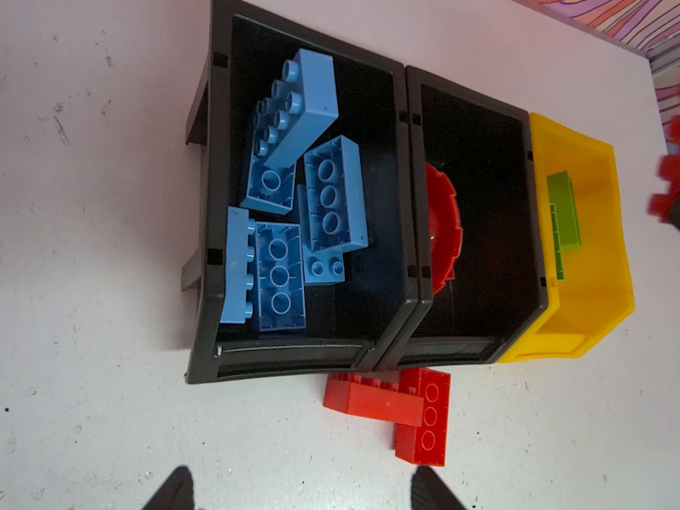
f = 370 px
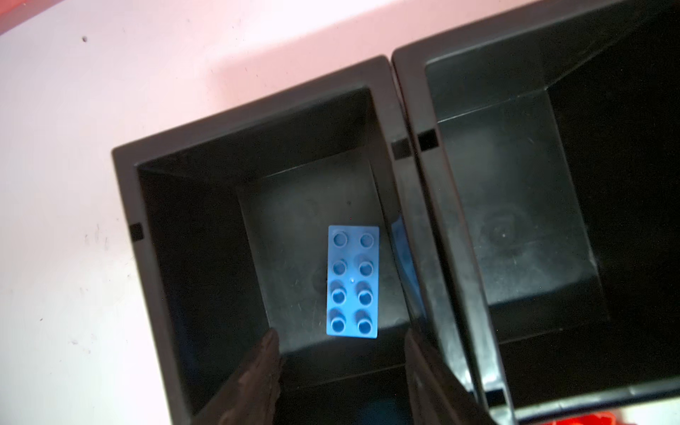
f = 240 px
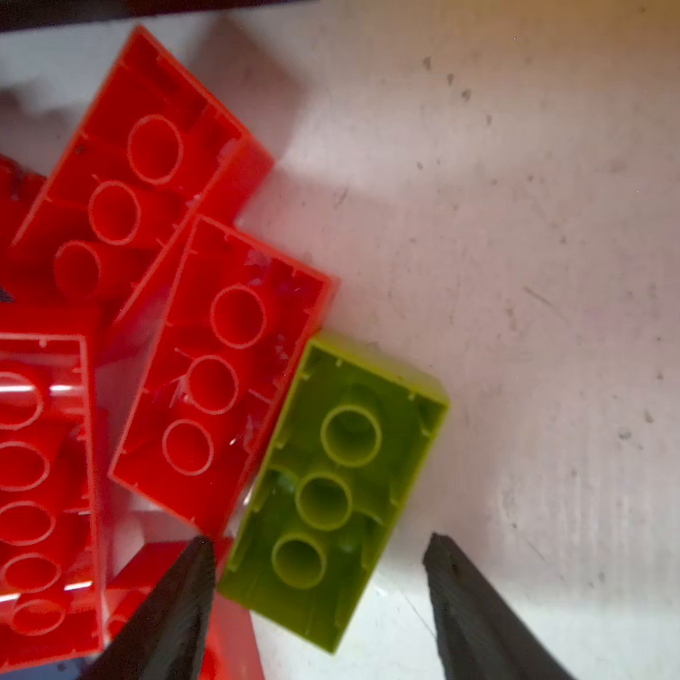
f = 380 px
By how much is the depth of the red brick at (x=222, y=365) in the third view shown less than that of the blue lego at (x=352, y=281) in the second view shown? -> 55 millimeters
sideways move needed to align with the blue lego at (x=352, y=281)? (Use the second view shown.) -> right by 7 millimeters
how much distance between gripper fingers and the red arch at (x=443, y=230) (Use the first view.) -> about 206 millimeters
